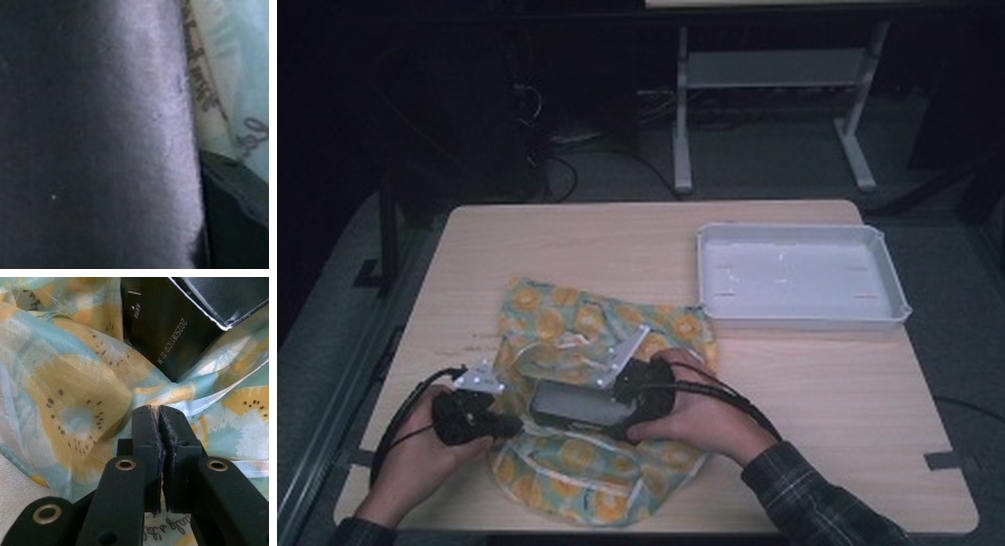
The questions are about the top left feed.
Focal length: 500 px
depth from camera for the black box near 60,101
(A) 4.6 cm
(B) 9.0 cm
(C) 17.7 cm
(B)

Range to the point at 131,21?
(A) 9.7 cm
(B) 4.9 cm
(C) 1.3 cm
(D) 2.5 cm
(A)

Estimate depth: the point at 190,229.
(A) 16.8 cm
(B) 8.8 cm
(B)

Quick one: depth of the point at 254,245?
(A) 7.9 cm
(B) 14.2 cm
(A)

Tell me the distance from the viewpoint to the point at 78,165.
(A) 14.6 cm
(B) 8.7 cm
(B)

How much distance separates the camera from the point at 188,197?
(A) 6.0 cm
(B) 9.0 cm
(B)

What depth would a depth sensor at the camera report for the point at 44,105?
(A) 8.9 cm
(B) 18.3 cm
(A)

